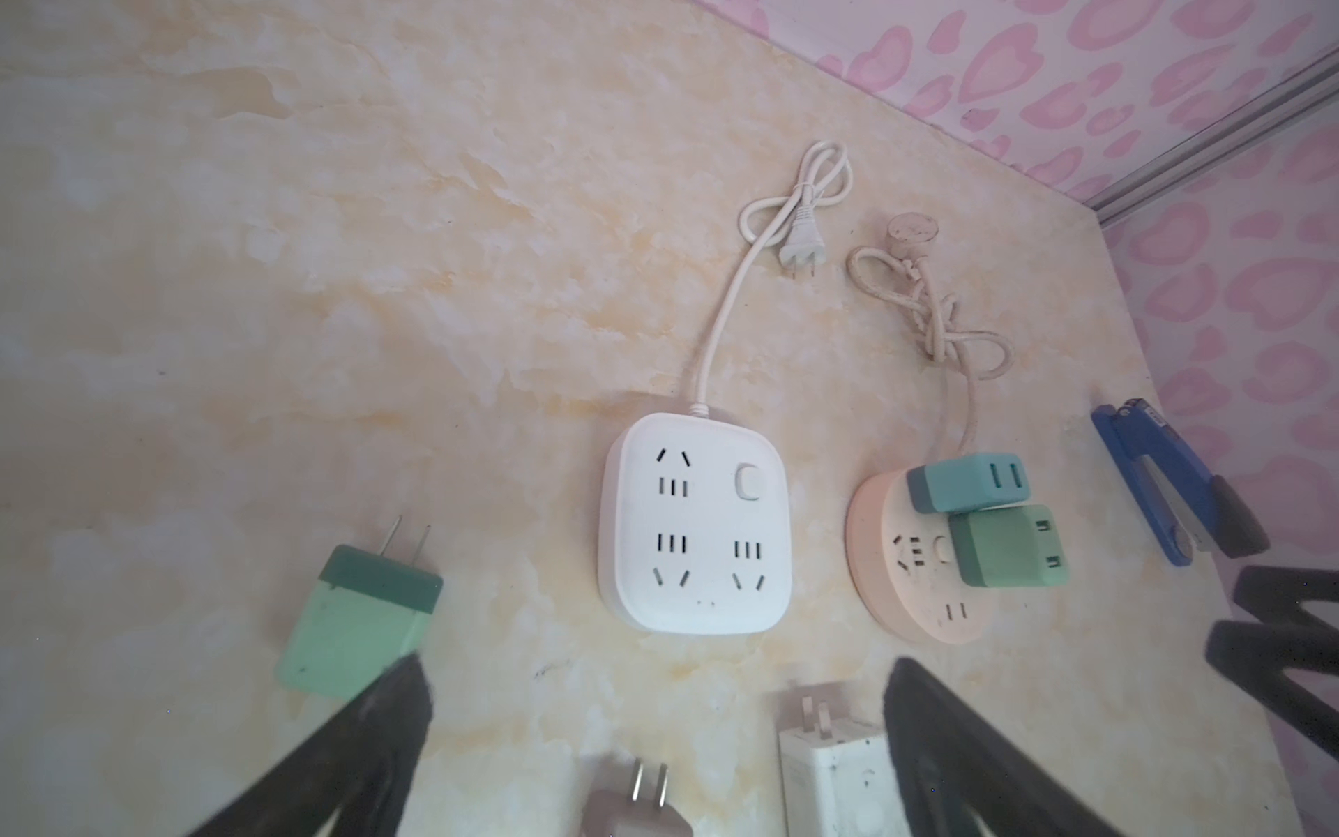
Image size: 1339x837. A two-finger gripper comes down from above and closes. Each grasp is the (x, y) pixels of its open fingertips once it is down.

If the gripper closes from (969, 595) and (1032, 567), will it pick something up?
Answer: Yes

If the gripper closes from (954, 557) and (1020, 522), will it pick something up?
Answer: Yes

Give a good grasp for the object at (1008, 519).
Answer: [[941, 449], [1006, 602]]

